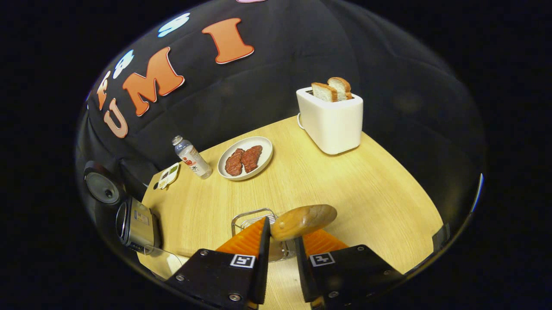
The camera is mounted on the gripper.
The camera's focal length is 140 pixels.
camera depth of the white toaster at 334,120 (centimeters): 27.5
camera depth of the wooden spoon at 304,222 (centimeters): 8.9
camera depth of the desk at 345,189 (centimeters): 27.3
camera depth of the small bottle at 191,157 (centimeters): 39.3
